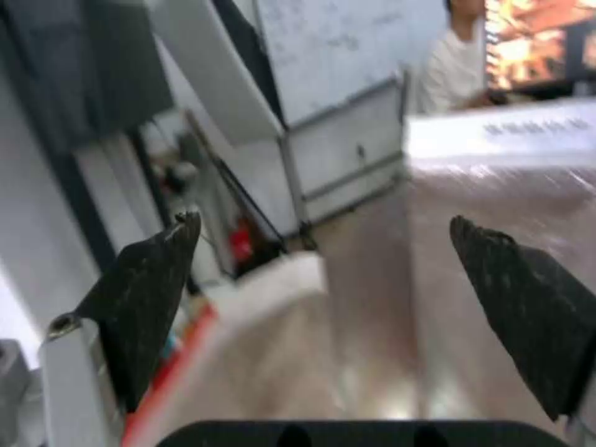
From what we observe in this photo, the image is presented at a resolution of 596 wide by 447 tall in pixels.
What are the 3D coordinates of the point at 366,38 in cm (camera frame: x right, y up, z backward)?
(58.5, 117.7, -253.3)

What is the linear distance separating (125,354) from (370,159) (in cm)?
288.5

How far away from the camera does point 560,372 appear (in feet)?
0.248

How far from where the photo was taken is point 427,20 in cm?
260.3

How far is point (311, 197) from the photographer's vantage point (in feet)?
9.171

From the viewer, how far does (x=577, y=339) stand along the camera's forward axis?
7.2 cm

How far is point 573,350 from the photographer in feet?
0.239

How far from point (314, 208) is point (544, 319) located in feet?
8.992

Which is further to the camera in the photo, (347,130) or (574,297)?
(347,130)

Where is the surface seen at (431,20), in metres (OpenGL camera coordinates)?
(1.170, 1.342, -2.611)

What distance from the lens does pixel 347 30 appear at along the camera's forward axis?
248.7 cm

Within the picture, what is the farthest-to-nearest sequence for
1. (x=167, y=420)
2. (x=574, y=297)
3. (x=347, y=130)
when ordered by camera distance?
(x=347, y=130)
(x=167, y=420)
(x=574, y=297)

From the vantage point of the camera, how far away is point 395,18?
2.545 meters

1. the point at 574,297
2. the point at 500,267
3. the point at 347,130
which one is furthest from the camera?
the point at 347,130

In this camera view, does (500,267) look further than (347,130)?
No

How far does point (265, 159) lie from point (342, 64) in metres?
0.885

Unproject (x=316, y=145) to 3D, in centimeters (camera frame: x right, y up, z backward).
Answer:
(17.0, 53.1, -270.2)

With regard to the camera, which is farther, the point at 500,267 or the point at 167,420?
the point at 167,420

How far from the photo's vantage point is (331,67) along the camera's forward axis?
2.531 metres

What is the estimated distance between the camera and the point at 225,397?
62.3cm

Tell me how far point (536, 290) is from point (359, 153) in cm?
280.5
